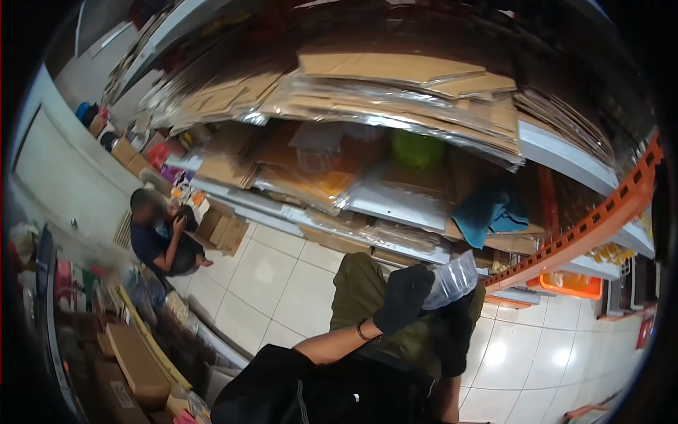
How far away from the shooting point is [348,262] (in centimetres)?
73.3

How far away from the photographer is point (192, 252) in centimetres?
135.0

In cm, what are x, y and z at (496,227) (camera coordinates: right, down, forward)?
(37.1, 3.1, 41.4)

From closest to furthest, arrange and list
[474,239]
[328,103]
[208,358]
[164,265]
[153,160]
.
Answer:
[328,103] → [474,239] → [208,358] → [164,265] → [153,160]

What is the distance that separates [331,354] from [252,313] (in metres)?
1.019

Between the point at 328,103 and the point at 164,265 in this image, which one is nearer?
the point at 328,103

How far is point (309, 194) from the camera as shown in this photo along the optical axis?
61.2cm

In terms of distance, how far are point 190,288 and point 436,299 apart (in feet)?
8.484

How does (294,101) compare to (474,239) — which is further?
(474,239)

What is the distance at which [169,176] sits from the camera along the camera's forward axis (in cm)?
200.7

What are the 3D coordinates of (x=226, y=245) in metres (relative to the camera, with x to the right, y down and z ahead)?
(-0.726, 0.201, 1.258)

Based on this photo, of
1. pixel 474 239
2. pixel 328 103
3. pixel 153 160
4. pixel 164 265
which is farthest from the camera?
pixel 153 160

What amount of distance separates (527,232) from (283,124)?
2.648ft

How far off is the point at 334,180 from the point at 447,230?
1.035 ft

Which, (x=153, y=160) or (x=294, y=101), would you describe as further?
(x=153, y=160)

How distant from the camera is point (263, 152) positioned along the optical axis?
0.691 meters

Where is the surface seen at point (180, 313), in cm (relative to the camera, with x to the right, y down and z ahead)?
(-97.4, 60.9, 96.2)

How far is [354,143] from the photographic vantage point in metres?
0.595

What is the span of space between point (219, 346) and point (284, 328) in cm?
41.5

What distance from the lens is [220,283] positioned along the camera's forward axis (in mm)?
1308

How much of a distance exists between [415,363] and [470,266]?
0.325 meters

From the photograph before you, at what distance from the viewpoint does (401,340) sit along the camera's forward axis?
495 millimetres

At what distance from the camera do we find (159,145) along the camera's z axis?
199.2 centimetres
